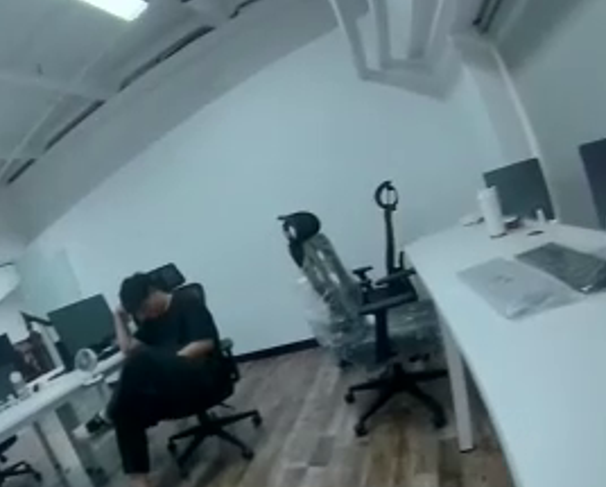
What depth would a depth sensor at the camera report for the spot at pixel (274, 406) in feet? -> The camera is 7 feet from the spot at pixel (274, 406).
How far away does the spot at pixel (170, 284) sit from the point where this was shot in feet? -> It's about 7 feet away.
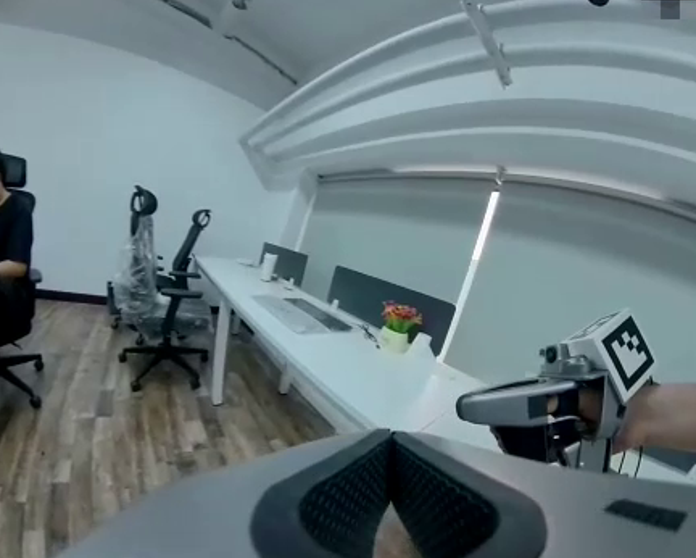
What depth would a depth sensor at the camera report for the spot at pixel (540, 337) in feet? -> The camera is 3 feet from the spot at pixel (540, 337).
How far away does the spot at pixel (234, 276) sit from the point where this was shot in feet? -> It's about 5 feet away.
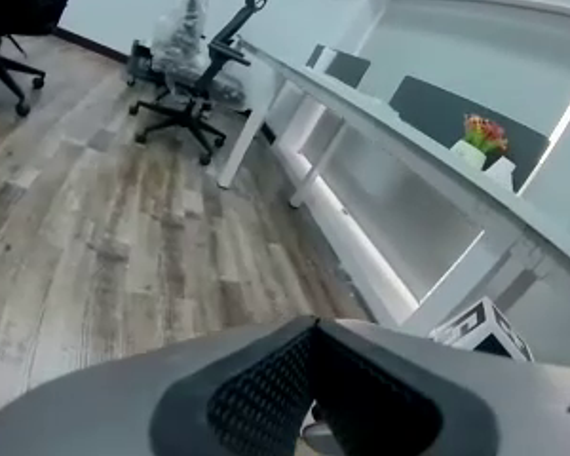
What depth would a depth sensor at the camera report for the spot at pixel (215, 63) in feet? -> The camera is 4 feet from the spot at pixel (215, 63).
How far away does the spot at pixel (209, 227) sit from the point where this was shot in feet? -> It's about 4 feet away.
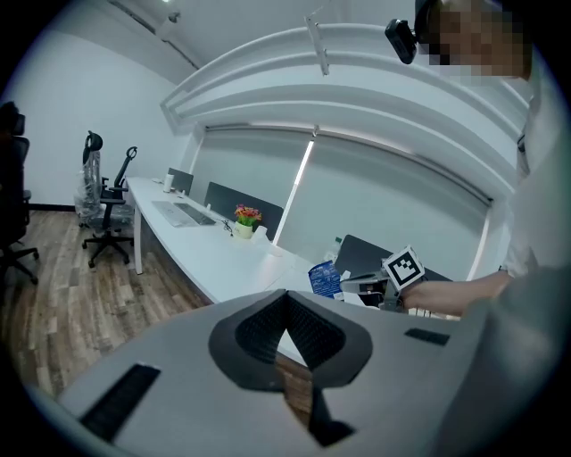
What depth would a depth sensor at the camera report for the spot at pixel (181, 129) in feet? -> The camera is 6 feet from the spot at pixel (181, 129).
How far away does the spot at pixel (307, 118) sit from the point where this was shot in feet? -> It's about 3 feet away.
